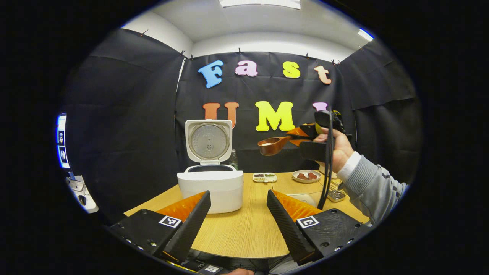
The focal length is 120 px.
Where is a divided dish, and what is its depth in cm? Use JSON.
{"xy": [265, 177], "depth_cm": 74.6}
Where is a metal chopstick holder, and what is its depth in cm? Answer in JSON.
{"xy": [336, 194], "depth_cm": 36.5}
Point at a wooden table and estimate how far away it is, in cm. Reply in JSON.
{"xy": [244, 229], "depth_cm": 26.8}
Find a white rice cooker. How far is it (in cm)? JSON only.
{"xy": [210, 187], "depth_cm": 32.9}
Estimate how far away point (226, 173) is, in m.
0.381
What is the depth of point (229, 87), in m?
0.993
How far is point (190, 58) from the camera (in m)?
0.984
